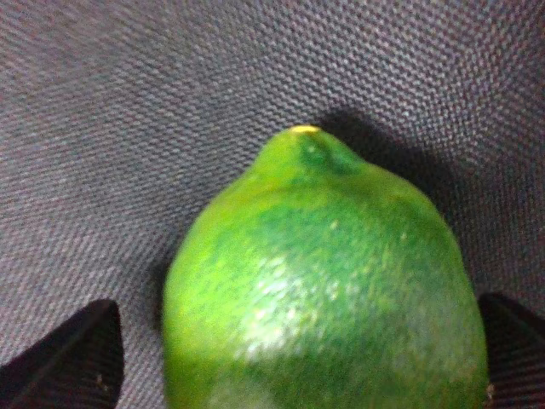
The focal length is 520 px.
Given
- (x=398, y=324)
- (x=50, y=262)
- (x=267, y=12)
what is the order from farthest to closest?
(x=50, y=262)
(x=267, y=12)
(x=398, y=324)

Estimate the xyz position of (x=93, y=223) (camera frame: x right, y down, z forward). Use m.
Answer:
(-0.046, 0.006, 0.134)

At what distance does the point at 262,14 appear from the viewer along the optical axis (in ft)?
0.388

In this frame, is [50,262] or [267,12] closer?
[267,12]

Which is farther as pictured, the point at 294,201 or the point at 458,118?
the point at 458,118

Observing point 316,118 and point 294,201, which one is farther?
point 316,118

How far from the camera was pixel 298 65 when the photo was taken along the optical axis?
0.396ft

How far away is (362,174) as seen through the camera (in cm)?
9.6

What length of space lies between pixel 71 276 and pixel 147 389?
0.040 m

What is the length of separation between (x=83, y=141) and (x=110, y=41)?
0.025 m

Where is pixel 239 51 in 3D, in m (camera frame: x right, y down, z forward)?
(-0.007, -0.035, 0.121)

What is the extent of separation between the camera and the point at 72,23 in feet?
0.394

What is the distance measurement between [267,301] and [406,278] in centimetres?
2.1

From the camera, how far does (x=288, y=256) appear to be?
0.252 ft

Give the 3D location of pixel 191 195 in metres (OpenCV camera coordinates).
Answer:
(-0.020, -0.002, 0.131)

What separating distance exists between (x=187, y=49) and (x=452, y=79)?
6.2cm

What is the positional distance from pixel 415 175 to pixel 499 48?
0.034 metres

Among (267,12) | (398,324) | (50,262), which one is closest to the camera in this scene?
(398,324)

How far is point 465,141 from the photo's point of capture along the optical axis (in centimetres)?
12.3

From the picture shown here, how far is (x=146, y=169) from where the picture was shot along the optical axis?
0.425ft

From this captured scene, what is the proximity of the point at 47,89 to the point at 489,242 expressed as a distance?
114 millimetres

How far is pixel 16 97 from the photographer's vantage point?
0.126 m

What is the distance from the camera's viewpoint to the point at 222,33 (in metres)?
0.120
